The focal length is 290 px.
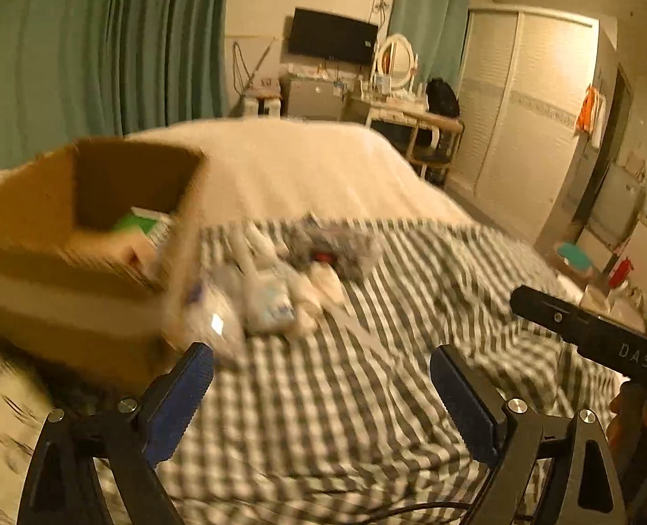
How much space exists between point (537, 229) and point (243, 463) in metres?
2.246

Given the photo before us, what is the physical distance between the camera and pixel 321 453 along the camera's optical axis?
19.7 centimetres

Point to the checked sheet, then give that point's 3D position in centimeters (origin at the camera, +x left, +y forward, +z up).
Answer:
(332,413), at (-0.8, 22.7, -13.3)

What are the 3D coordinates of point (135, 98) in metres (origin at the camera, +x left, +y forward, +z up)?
(1.421, 1.553, 1.254)

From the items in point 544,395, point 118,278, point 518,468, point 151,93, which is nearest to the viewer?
point 518,468

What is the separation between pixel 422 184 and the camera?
639mm

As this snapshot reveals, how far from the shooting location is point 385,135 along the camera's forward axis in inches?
79.02

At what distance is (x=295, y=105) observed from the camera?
1743 mm

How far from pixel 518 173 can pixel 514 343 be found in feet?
6.882

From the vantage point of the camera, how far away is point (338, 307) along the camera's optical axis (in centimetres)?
32.6

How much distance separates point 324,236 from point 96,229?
34.2cm

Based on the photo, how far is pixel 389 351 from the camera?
29.0cm

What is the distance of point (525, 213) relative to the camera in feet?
5.754

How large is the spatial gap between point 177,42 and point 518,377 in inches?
96.59

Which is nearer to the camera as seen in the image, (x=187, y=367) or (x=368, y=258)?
(x=187, y=367)

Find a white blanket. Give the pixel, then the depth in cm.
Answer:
[295, 167], 52.3 cm

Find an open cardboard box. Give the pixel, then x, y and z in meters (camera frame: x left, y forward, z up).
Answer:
[76, 246], at (0.349, 0.294, 0.025)

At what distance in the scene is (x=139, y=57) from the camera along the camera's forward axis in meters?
1.355

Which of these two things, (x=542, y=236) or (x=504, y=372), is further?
(x=542, y=236)

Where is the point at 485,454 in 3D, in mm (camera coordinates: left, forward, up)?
(-48, 61, -57)
